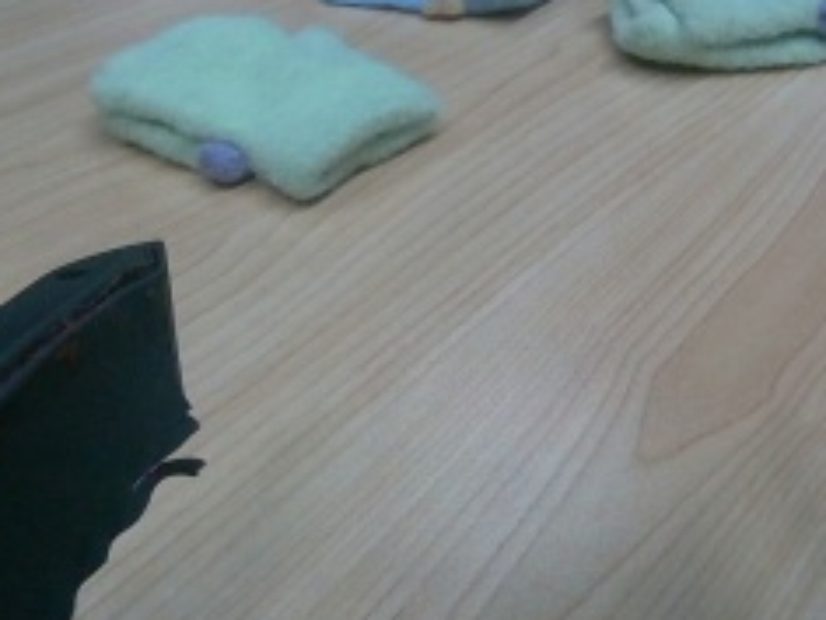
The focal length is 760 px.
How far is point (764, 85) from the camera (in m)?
0.27
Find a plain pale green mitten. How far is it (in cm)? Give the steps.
Position in the image: (243, 99)
Edges: (102, 70), (420, 137)
Span in pixels = √((420 − 102)² + (137 − 70)²) = 325 px
True span ≈ 11.2 cm
Distance from the camera = focal length × true span / span in pixels = 760 × 11.2 / 325 = 26.2 cm
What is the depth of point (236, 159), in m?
0.23
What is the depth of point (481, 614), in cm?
12.8
